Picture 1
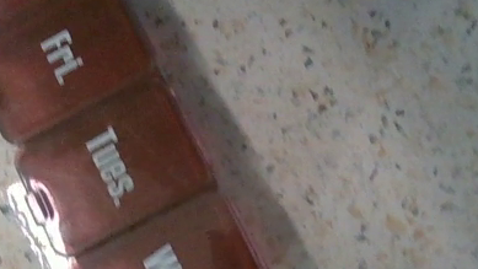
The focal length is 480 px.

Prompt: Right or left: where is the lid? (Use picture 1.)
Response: left

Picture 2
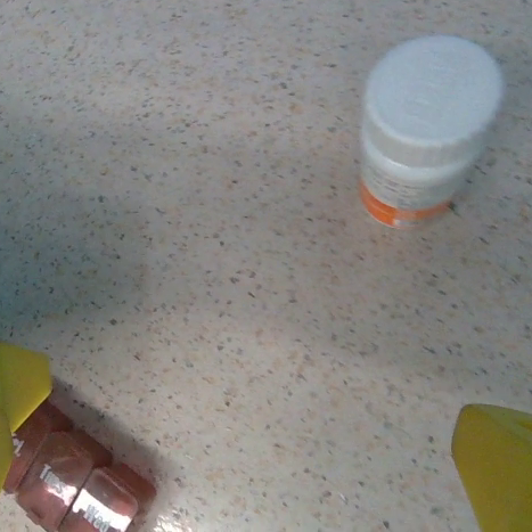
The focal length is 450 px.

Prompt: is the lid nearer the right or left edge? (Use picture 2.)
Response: right

